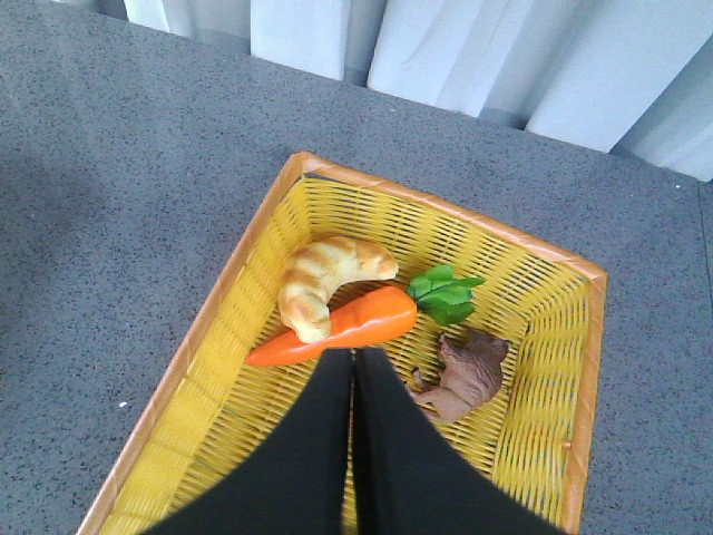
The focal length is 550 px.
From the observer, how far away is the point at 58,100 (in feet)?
1.732

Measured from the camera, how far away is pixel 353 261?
17.64 inches

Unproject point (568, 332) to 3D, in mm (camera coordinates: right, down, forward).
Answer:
(177, 64, 454)

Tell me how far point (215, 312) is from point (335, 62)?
31.9 centimetres

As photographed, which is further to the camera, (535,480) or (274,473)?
(535,480)

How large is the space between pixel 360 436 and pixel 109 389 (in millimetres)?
385

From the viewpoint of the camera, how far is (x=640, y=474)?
0.458m

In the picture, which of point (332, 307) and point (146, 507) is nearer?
point (146, 507)

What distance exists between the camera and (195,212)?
49.7cm

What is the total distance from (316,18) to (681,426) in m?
0.500

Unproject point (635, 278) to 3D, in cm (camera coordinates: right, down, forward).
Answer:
(27.9, 2.3, 54.5)

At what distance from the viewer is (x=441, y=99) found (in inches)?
23.32

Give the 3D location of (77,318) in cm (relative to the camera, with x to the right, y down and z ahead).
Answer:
(-21.7, 5.0, 43.6)

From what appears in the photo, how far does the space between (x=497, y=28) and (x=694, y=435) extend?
0.400 meters

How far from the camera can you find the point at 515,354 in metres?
0.479

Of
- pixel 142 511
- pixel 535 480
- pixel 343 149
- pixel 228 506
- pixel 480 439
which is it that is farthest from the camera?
pixel 343 149

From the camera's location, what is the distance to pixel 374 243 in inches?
18.29

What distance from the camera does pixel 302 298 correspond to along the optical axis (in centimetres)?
41.0

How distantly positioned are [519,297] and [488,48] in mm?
237

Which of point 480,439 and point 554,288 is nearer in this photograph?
point 480,439

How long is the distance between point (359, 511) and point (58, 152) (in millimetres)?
533

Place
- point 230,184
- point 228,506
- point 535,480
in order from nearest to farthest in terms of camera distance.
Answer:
point 228,506
point 535,480
point 230,184

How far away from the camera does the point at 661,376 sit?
502 mm
